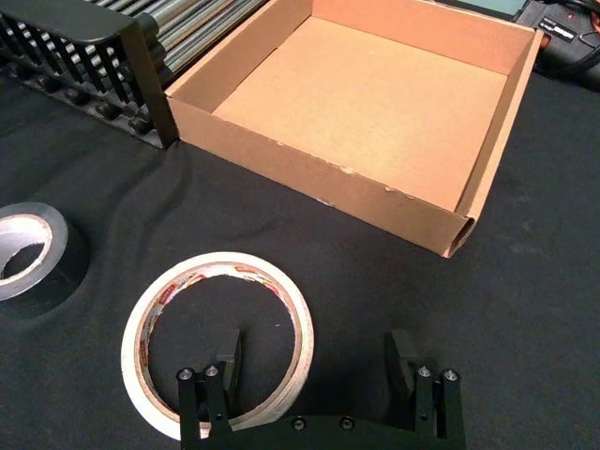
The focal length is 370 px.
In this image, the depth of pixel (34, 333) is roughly 0.188m.
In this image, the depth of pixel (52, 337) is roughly 0.187m.
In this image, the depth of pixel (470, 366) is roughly 0.180m.
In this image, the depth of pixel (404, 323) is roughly 0.192m.
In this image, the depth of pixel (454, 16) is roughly 0.295m.
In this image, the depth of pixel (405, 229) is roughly 0.211m.
